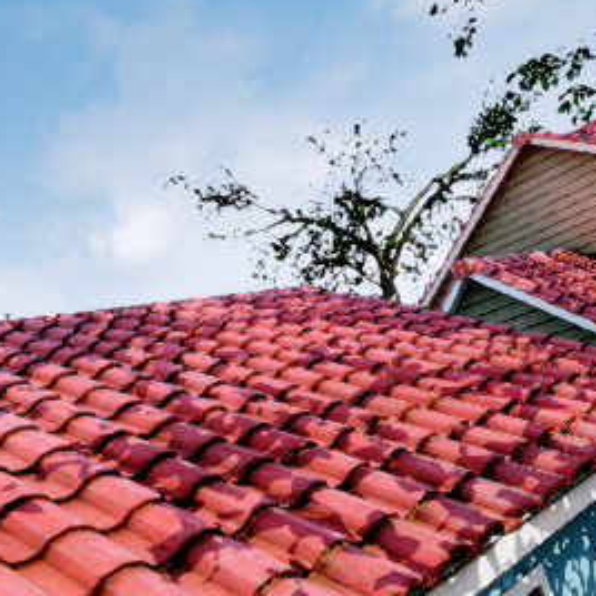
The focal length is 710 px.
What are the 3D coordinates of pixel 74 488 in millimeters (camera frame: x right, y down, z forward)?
(-1427, 1217, 4291)

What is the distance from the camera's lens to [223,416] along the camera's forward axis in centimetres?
573

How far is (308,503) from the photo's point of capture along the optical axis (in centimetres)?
444

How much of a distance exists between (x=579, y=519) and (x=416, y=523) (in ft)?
9.80

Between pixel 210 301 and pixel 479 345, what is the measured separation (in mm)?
3974

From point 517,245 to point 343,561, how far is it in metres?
15.9

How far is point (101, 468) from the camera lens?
4473 mm

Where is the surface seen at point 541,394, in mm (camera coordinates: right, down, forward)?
(2391, 1013, 7225)

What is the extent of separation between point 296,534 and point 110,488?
4.03 feet

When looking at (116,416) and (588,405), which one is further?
(588,405)

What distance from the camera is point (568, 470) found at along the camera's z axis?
5.42 meters

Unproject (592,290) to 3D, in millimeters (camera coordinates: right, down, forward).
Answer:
(5426, -8, 13988)

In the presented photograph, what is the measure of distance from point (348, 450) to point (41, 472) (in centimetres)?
230

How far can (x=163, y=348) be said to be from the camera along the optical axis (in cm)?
765

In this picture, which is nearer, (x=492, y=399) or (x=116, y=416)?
(x=116, y=416)

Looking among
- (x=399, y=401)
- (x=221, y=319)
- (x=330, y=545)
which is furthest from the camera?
(x=221, y=319)

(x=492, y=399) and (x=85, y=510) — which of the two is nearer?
(x=85, y=510)

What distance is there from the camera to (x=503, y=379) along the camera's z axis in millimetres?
7886

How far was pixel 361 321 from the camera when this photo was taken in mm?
9901

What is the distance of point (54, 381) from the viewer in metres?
6.30

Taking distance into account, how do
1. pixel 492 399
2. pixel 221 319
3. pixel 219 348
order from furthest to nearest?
pixel 221 319
pixel 219 348
pixel 492 399

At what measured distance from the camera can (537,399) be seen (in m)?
7.15

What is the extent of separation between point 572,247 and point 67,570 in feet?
53.6
